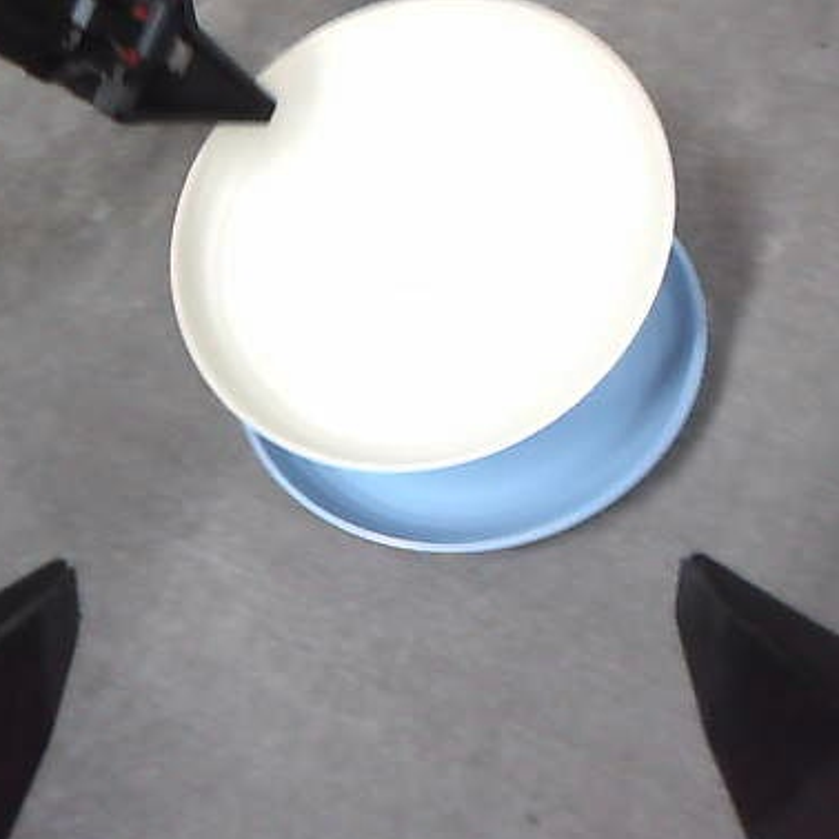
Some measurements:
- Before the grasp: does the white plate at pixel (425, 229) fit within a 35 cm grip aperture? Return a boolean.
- True
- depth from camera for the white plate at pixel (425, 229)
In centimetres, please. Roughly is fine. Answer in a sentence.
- The white plate at pixel (425, 229) sits 40 cm from the camera.
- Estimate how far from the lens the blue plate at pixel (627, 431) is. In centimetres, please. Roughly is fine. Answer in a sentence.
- The z-distance from the camera to the blue plate at pixel (627, 431) is 40 cm.
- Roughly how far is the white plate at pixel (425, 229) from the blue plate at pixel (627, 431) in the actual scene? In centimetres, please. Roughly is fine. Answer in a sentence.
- The white plate at pixel (425, 229) and the blue plate at pixel (627, 431) sit about 12 cm from each other.
